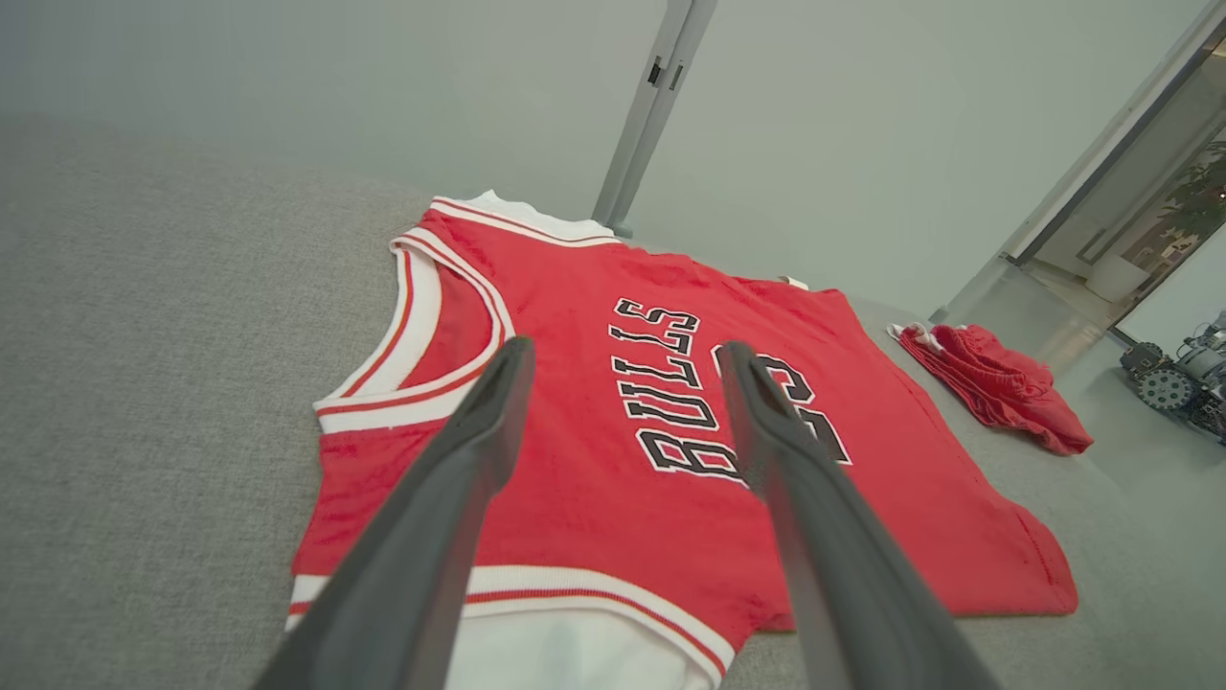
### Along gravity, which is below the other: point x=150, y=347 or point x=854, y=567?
Point x=150, y=347

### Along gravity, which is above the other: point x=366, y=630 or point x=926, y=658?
Point x=926, y=658

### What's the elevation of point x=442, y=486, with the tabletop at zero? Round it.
5 inches

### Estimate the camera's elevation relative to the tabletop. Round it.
7 inches

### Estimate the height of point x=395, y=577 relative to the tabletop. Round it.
5 inches

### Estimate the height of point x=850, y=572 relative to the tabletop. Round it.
5 inches

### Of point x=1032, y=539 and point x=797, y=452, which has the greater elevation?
Point x=797, y=452

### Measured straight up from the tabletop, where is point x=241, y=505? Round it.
0 inches

